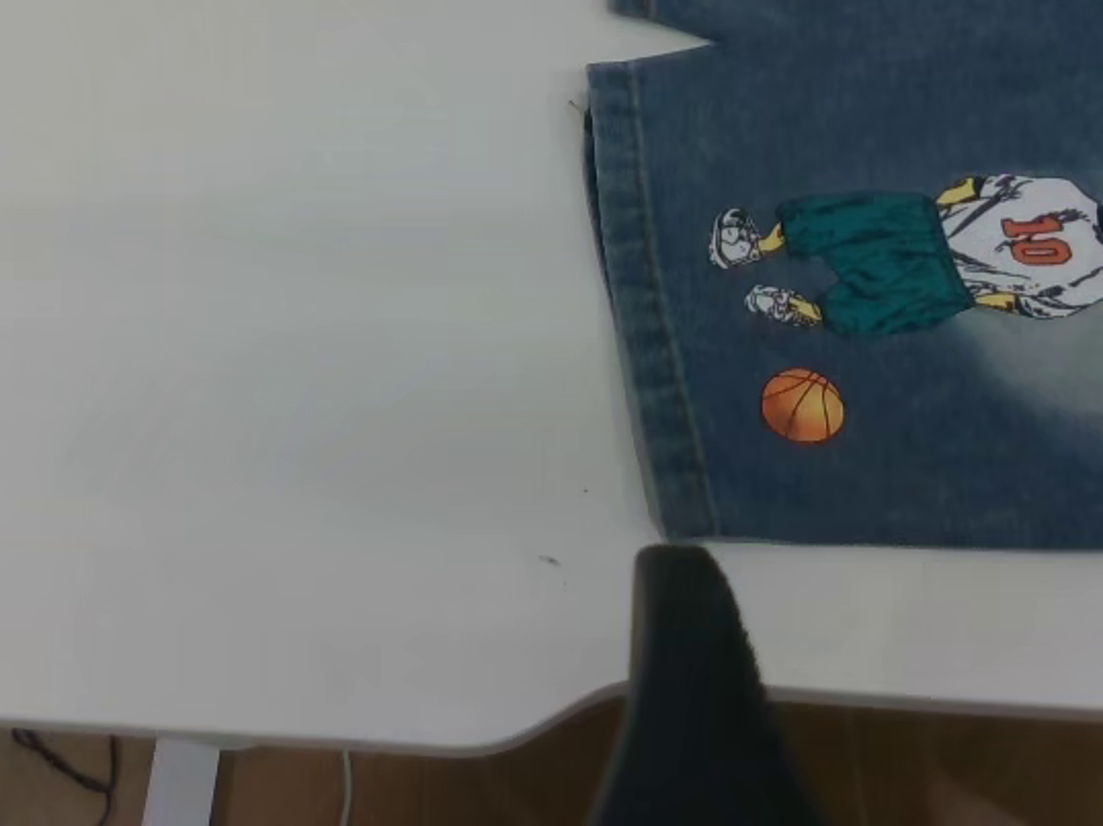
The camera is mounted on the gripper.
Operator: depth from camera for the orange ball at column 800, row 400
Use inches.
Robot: about 16 in
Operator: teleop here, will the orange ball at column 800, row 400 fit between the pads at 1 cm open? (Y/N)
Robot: N
